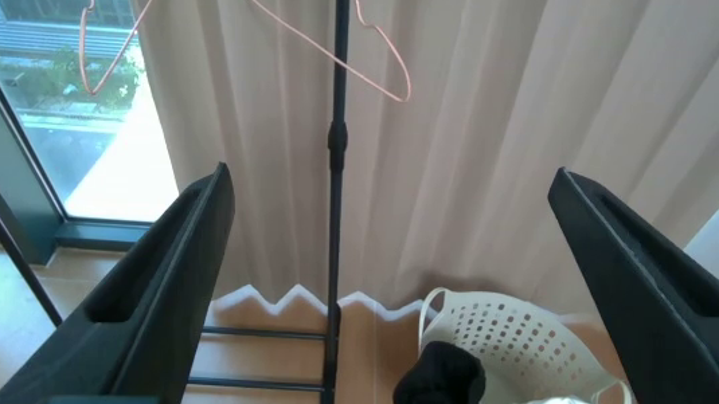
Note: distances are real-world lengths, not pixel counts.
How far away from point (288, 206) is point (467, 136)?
1.695 ft

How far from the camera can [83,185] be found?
1.527 metres

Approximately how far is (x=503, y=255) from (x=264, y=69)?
86.7cm

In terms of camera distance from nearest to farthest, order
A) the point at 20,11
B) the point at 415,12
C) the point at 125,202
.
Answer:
1. the point at 415,12
2. the point at 20,11
3. the point at 125,202

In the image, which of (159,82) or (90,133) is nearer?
(159,82)

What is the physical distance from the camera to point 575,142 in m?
0.991

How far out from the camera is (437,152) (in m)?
1.029

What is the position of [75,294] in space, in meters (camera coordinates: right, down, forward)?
(-0.915, 0.299, 1.389)

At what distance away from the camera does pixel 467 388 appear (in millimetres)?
979

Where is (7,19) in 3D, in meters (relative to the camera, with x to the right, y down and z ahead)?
(-0.922, -0.479, 1.126)

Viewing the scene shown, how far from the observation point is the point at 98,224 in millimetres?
1566

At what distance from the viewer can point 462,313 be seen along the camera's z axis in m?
1.203

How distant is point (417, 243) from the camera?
4.176 feet

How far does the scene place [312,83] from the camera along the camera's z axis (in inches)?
36.29

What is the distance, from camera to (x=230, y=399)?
1.215 meters

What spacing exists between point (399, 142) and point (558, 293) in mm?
829

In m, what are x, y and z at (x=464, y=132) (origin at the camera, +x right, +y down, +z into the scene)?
(0.238, -0.159, 0.984)

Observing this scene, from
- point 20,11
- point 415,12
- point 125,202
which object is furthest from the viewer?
point 125,202

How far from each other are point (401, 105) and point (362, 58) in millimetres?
140

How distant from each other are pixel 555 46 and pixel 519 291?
86.7 cm

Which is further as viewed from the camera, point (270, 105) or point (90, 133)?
point (90, 133)

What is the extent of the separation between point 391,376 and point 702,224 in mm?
978
